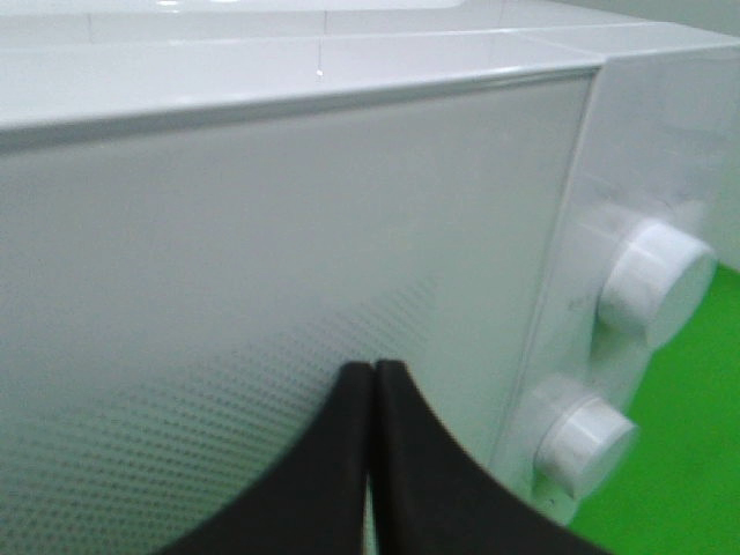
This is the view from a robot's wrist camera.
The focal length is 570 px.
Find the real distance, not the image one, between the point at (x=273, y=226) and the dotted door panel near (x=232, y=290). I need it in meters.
They're about 0.012 m apart.
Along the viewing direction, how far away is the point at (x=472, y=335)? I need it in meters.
Roughly 0.148 m.
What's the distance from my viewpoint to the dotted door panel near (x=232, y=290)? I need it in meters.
Its depth is about 0.092 m.
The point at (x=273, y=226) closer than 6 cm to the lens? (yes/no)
No.
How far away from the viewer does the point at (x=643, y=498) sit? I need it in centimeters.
33.1 cm or so.
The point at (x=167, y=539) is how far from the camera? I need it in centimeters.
10.4 cm or so.
